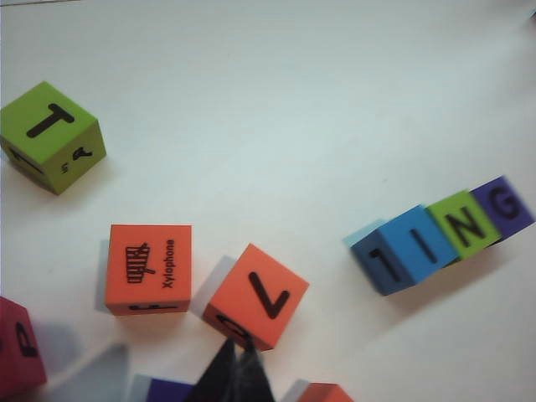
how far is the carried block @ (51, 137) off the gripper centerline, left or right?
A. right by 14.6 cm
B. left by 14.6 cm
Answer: B
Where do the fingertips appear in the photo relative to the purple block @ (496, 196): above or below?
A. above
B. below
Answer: B
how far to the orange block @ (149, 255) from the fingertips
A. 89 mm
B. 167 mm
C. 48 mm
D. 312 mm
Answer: B
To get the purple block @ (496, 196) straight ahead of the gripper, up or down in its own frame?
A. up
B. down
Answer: B
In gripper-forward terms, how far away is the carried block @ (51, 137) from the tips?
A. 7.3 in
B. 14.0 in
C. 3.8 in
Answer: A
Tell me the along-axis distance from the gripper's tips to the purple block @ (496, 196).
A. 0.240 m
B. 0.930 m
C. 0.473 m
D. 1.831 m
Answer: A
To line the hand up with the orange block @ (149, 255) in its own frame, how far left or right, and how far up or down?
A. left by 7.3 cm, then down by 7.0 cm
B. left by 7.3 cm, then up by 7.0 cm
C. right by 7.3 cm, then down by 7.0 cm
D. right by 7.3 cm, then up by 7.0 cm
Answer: A
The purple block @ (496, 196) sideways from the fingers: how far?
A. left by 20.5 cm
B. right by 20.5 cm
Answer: B
